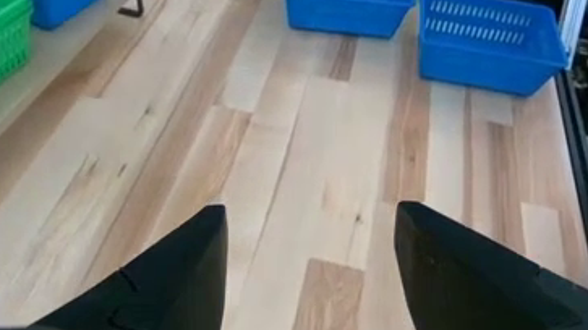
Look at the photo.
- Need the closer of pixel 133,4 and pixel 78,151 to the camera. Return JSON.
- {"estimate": "pixel 78,151"}
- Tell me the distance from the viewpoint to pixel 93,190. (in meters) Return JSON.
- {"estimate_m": 0.452}
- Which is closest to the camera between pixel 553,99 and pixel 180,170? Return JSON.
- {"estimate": "pixel 180,170"}
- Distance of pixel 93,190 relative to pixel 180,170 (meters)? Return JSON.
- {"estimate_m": 0.078}
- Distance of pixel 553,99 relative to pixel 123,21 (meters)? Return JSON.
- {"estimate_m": 0.506}
